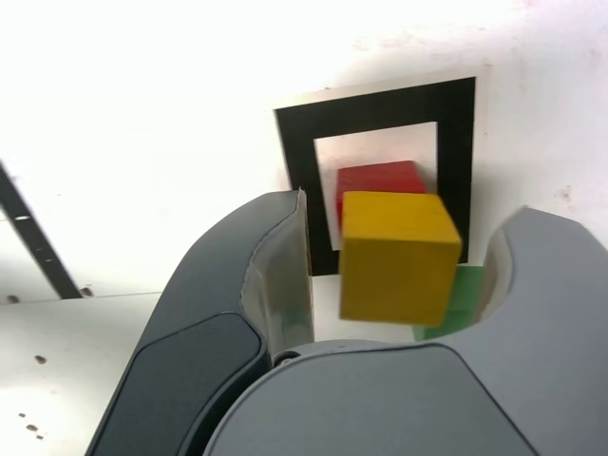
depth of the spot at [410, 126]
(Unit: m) 0.185 meters
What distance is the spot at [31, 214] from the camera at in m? 0.236 meters
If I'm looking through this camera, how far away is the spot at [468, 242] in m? 0.215 meters
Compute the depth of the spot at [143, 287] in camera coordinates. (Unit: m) 0.258 meters
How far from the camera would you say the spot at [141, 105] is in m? 0.194 meters
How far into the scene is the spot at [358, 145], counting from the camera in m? 0.193 meters
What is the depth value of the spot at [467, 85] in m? 0.173 meters
